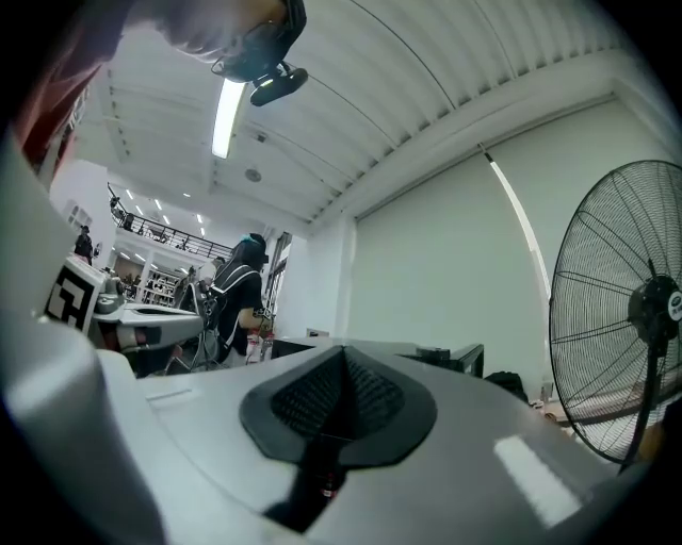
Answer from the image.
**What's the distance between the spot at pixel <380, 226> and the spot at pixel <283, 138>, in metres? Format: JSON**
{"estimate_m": 1.49}

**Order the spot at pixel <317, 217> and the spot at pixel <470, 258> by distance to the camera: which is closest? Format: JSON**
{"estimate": "spot at pixel <470, 258>"}

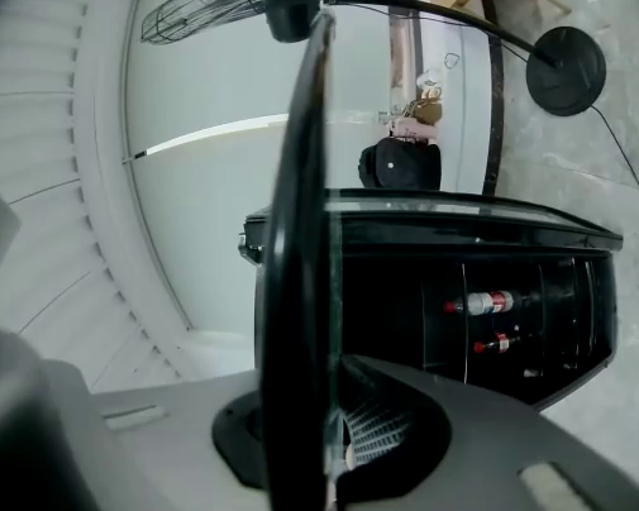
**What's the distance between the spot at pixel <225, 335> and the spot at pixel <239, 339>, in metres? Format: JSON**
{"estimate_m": 0.17}

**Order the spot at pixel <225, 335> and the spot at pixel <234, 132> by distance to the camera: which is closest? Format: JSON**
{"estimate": "spot at pixel <234, 132>"}

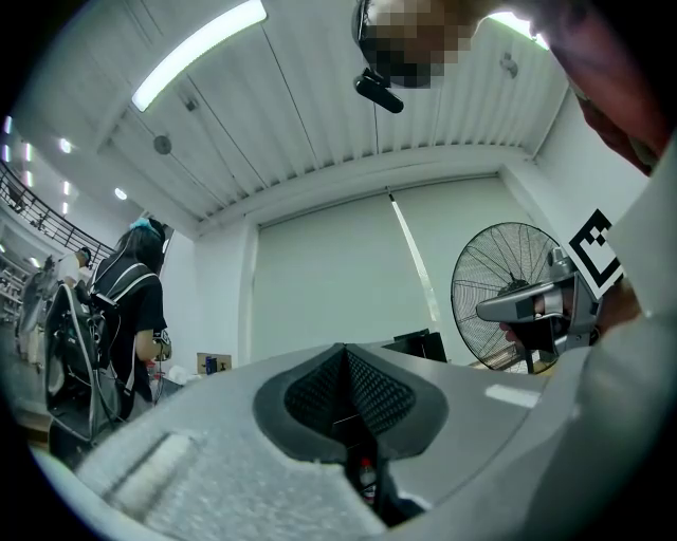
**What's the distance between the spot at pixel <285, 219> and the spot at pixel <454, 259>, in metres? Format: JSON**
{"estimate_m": 1.97}

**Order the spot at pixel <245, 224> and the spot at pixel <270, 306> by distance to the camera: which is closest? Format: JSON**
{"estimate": "spot at pixel <270, 306>"}

